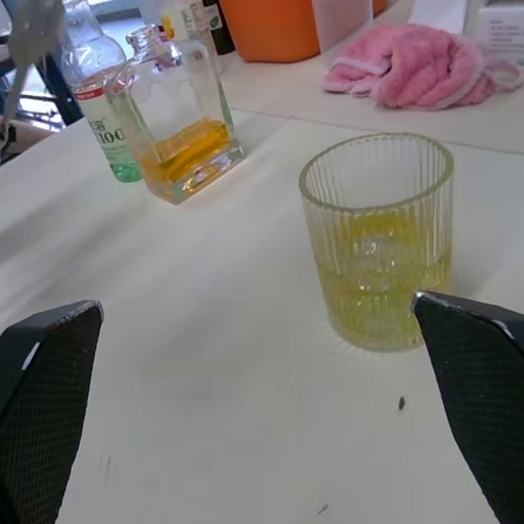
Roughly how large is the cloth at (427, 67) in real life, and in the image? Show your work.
Real span ≈ 17.8 cm
Endpoints: (334, 62), (519, 73)
Span in the image = sqrt((519 - 334)^2 + (73 - 62)^2) = 185 px
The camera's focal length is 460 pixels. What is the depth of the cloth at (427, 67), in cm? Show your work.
Depth = focal length * real span / span in the image = 460 * 17.8 / 185 = 44.3 cm
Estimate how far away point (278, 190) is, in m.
0.396
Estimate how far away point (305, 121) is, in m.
0.477
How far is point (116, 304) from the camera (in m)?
0.344
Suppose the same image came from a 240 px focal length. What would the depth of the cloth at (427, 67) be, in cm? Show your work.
Depth = focal length * real span / span in the image = 240 * 17.8 / 185 = 23.1 cm
